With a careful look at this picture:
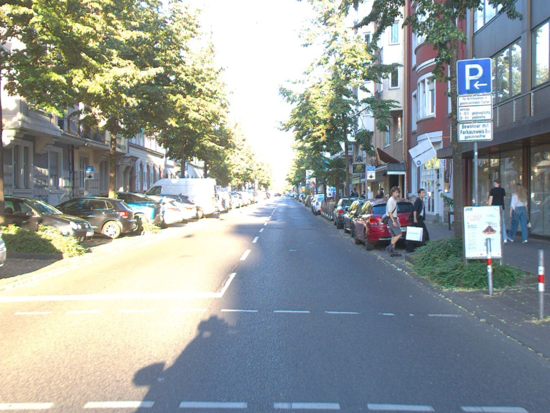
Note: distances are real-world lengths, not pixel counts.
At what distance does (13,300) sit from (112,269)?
3.99 metres

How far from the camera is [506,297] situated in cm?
938

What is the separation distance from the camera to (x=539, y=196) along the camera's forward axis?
1861 cm

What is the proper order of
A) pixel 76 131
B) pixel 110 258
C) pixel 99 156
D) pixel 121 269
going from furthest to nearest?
pixel 99 156 → pixel 76 131 → pixel 110 258 → pixel 121 269

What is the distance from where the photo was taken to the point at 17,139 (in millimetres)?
27217

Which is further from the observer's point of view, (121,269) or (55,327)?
(121,269)

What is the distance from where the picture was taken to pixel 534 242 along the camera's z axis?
17.6 m

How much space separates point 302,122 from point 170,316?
27.6m

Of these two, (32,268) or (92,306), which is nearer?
(92,306)

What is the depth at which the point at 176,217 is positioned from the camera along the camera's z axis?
3047 cm

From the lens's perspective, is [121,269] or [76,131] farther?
[76,131]

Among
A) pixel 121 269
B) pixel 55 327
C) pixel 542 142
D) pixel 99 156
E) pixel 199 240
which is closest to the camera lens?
pixel 55 327

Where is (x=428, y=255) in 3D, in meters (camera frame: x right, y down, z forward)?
(3.23, 0.98, 12.90)

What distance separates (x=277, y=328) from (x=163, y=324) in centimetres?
139

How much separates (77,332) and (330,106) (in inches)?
1150

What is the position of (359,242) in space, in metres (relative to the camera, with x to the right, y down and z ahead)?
(2.94, 1.17, 21.45)

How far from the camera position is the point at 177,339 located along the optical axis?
269 inches

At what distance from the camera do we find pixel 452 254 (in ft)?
40.5

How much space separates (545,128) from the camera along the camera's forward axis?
14.8 m

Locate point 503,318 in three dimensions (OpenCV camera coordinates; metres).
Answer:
(3.01, 1.40, 8.08)

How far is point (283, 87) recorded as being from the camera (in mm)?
35505

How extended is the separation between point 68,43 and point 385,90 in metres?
26.1

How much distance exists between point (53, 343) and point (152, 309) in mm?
1968
